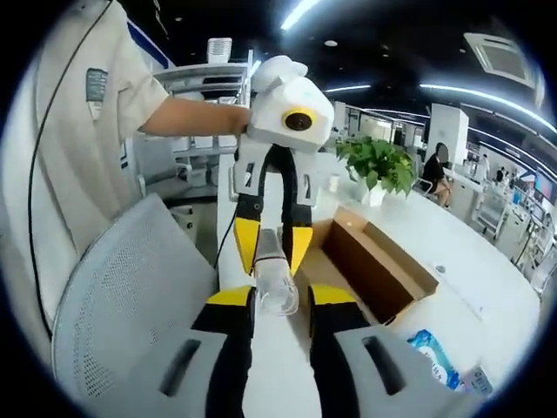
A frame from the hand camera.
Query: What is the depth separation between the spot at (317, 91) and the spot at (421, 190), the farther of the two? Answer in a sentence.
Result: Compared with the spot at (317, 91), the spot at (421, 190) is farther from the lens by 2.03 m.
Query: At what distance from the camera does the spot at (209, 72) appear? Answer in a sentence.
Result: The estimated depth of the spot at (209, 72) from the camera is 1.90 m.
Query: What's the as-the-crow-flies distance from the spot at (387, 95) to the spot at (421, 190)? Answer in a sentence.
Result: The spot at (421, 190) lies at a distance from the spot at (387, 95) of about 4.18 m.
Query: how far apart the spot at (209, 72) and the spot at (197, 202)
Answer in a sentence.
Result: The estimated distance from the spot at (197, 202) to the spot at (209, 72) is 1.87 m.
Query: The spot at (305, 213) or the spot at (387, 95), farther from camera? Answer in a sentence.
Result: Of the two, the spot at (305, 213) and the spot at (387, 95), the farther is the spot at (387, 95).
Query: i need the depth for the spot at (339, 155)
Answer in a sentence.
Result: Along the camera's viewing axis, the spot at (339, 155) is 0.74 m out.
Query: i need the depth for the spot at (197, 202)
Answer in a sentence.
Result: The spot at (197, 202) has a depth from the camera of 2.44 m.
